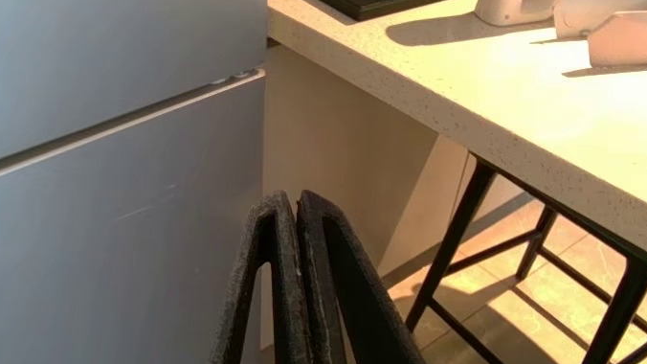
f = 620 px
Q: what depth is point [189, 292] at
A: roughly 88.0 centimetres
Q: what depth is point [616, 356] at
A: roughly 145.2 centimetres
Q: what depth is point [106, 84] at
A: roughly 62.8 centimetres
